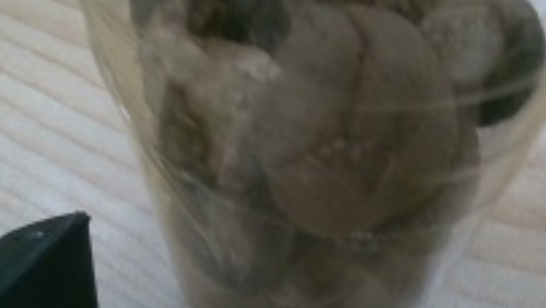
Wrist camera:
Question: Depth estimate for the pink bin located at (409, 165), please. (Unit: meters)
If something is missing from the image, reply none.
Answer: none

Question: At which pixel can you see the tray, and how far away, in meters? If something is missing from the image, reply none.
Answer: none

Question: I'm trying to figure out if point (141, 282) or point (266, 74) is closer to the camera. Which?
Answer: point (266, 74)

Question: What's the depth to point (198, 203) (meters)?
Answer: 0.082

